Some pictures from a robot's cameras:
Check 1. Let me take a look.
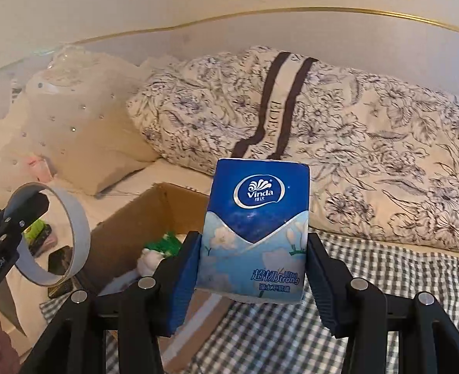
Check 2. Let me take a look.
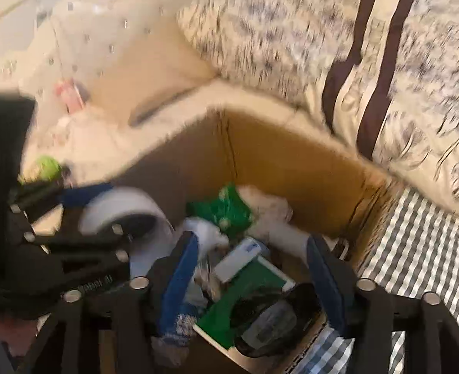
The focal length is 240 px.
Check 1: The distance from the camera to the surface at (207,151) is 0.650 m.
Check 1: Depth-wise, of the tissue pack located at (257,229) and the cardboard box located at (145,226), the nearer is the tissue pack.
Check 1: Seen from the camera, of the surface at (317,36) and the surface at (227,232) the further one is the surface at (317,36).
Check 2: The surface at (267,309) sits 0.166 m from the camera.
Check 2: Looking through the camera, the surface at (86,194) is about 0.174 m away.
